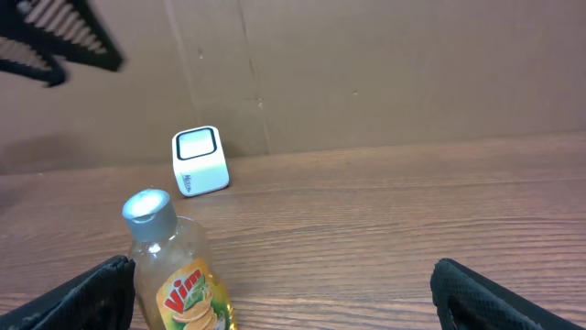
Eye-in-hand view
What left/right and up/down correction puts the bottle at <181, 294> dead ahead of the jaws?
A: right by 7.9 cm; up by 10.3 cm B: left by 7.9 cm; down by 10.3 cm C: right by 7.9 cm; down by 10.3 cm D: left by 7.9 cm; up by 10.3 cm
B: left by 7.9 cm; down by 10.3 cm
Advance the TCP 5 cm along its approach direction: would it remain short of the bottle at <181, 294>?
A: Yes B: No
A: Yes
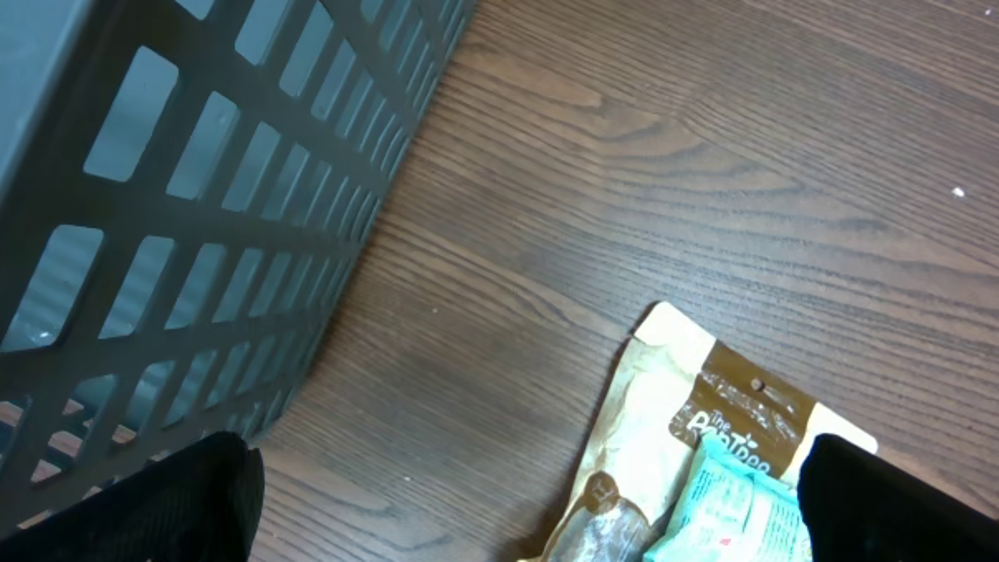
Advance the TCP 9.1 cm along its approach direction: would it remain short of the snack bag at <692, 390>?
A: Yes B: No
A: Yes
